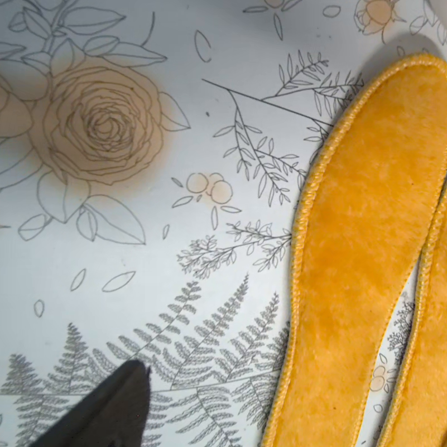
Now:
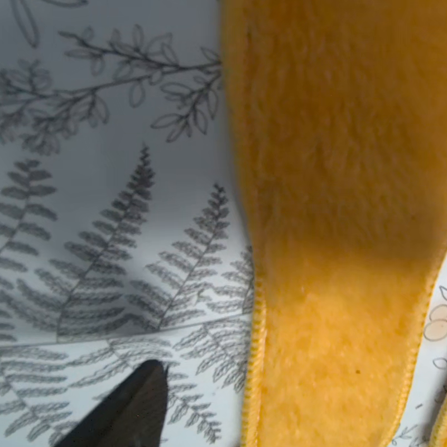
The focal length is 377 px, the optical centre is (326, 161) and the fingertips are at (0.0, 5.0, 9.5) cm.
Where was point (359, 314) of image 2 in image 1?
[339, 368]
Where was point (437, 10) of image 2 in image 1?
[385, 215]
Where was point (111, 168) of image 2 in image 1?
[229, 285]
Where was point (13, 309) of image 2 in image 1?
[155, 367]
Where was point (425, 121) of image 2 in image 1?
[378, 263]
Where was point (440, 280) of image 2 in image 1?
[380, 349]
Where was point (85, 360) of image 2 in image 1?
[180, 402]
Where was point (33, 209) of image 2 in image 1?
[186, 307]
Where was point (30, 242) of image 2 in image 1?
[178, 326]
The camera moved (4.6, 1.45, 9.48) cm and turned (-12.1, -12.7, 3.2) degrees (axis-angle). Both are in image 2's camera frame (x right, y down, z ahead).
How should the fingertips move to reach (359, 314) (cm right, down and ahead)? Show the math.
Same point in image 1: (339, 368)
Lens distortion: small
With the camera's turn undone = (339, 368) rotated by (12.1, 12.7, -3.2) degrees = (429, 276)
Shift in x = 429 - 359 = 70 px
Pixels from centre = 429 - 326 = 103 px
Depth = (focal length * move right - pixels from centre * move ahead) / shift = (377 * 4.6 - 103 * 9.48) / 70 = (1734.2 - 976.44) / 70 = 757.76 / 70 = 10.8 cm
Right of the camera ≈ 0.9 cm
Down from the camera ≈ 4.1 cm
From the fingertips = (right, down, depth) - fingertips = (0.9, 4.1, 10.8) - (0.0, 5.0, 9.5) = (0.9, -0.9, 1.3) cm
If I closed now, would that point be between the fingertips? no
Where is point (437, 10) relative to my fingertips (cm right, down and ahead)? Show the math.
Same point in image 1: (385, 215)
Lens distortion: small, but non-square pixels can throw off triangulation
Estimated depth ≈ 8.3 cm
Right of the camera ≈ 2.4 cm
Down from the camera ≈ -3.1 cm
From the fingertips = (right, down, depth) - fingertips = (2.4, -3.1, 8.3) - (0.0, 5.0, 9.5) = (2.4, -8.1, -1.2) cm
If I closed now, would that point be between the fingertips? no
